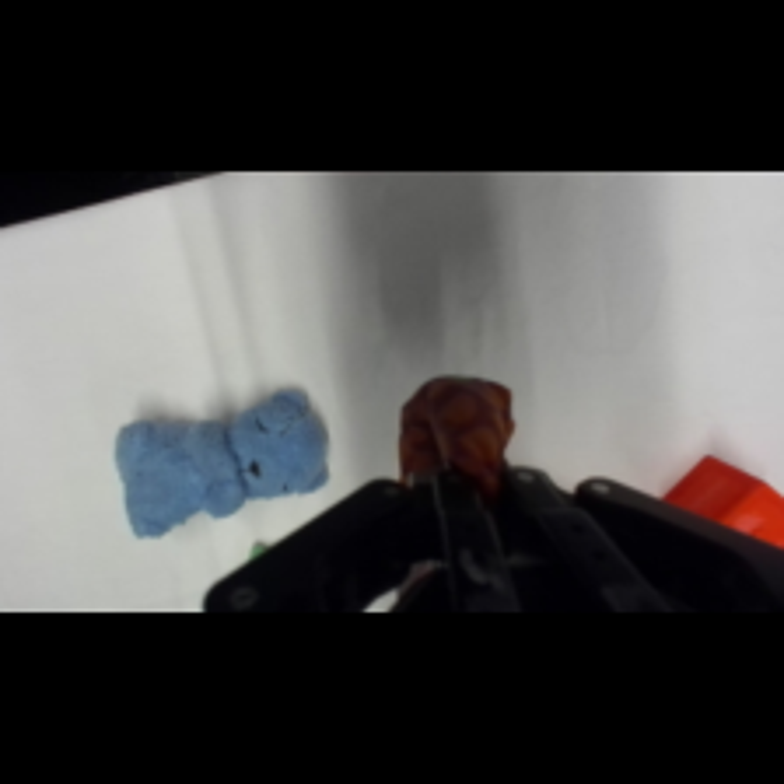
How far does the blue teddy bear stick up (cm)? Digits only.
5.9
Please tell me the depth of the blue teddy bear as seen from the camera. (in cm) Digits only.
28.7
